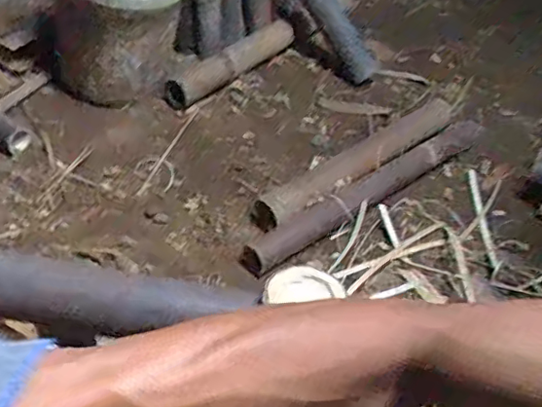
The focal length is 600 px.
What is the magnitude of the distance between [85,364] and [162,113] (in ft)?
3.86

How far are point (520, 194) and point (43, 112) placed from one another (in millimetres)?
1105

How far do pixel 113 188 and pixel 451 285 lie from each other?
2.243ft

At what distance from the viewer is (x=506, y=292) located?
1151 millimetres

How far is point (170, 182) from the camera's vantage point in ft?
4.11

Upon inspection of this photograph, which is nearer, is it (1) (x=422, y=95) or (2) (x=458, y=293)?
(2) (x=458, y=293)

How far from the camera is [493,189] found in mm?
1370

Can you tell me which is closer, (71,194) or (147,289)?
(147,289)

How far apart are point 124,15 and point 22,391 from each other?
112.2cm

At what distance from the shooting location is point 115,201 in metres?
1.21

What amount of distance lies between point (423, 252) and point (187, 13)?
799mm

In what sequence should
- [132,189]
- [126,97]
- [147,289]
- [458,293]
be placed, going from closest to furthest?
[147,289] < [458,293] < [132,189] < [126,97]

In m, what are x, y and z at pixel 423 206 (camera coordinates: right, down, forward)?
(0.320, 0.007, 1.269)

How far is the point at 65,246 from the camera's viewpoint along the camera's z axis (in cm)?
109.9

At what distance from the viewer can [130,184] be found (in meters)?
1.24

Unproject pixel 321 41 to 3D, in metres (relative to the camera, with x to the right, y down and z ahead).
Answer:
(0.137, -0.440, 1.638)

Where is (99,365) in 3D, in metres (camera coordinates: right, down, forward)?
(-0.090, 0.085, 0.317)

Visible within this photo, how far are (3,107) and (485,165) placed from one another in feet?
3.74

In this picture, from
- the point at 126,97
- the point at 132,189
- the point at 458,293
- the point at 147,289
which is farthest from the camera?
the point at 126,97

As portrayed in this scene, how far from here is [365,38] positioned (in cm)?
164.5

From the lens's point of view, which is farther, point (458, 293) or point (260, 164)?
point (260, 164)

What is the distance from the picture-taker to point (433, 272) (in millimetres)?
1133

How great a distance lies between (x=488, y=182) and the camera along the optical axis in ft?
4.52
